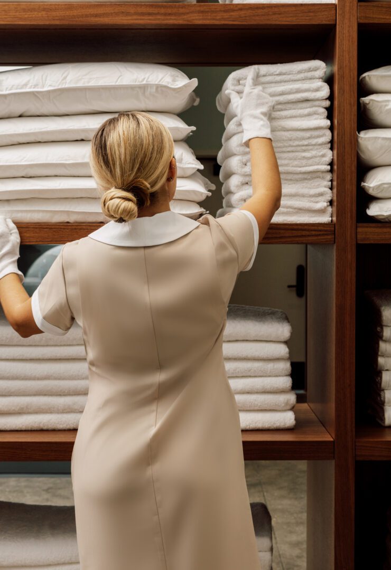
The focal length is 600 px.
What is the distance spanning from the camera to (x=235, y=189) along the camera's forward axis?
136 centimetres

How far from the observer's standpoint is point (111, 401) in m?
1.07

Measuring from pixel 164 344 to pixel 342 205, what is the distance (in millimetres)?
533

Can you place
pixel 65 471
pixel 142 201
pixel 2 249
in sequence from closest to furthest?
pixel 142 201, pixel 2 249, pixel 65 471

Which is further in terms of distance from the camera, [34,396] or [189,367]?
[34,396]

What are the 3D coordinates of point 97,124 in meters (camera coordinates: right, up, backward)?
(-0.22, 0.36, -1.33)

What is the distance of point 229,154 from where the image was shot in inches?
55.8

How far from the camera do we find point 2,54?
4.94ft

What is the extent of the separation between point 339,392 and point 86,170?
74cm

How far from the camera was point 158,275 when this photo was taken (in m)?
1.02

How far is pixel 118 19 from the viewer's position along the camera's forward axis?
125cm

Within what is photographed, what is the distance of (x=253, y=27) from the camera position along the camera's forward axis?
128cm

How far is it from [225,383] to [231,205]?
457 mm

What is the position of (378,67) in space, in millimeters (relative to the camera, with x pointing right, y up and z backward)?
(494, 589, -1618)

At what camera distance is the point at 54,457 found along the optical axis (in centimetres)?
133

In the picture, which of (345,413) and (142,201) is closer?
(142,201)

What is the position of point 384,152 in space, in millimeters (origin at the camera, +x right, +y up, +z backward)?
(414, 290, -1308)

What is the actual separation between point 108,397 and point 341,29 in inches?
35.2

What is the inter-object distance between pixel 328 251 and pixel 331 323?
0.55 ft

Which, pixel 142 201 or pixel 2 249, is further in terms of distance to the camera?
pixel 2 249

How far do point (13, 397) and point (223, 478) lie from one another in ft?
1.96

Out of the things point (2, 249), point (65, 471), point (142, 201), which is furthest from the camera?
point (65, 471)

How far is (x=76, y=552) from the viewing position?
1.53 metres
